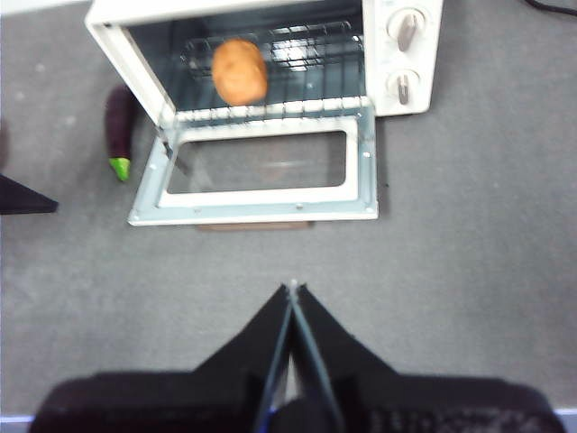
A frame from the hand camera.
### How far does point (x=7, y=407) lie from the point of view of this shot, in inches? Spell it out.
seventeen inches

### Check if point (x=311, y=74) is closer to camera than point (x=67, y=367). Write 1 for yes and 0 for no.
0

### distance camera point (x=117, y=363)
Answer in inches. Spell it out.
seventeen inches

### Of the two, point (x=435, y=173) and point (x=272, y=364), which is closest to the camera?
point (x=272, y=364)

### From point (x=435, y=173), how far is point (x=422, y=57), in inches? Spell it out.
five inches

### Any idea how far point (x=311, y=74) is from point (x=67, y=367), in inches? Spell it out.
nineteen inches

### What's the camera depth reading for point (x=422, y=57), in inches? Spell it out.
seventeen inches

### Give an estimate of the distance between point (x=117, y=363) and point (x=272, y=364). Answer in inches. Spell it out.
seventeen inches

